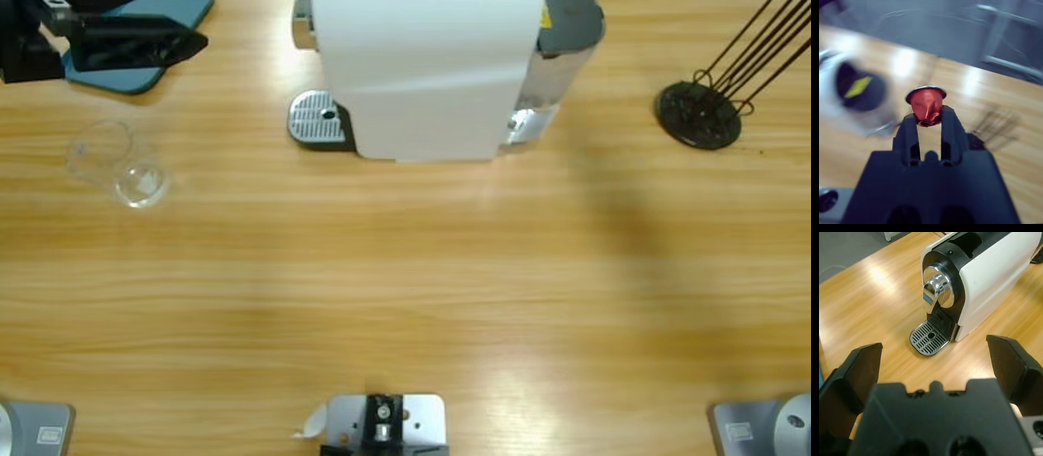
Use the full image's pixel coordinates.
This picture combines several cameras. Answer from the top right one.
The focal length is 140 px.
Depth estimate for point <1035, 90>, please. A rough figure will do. 0.54 meters
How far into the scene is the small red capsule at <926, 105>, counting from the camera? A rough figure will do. 0.11 meters
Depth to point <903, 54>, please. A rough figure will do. 0.59 meters
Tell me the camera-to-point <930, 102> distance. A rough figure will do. 0.11 meters
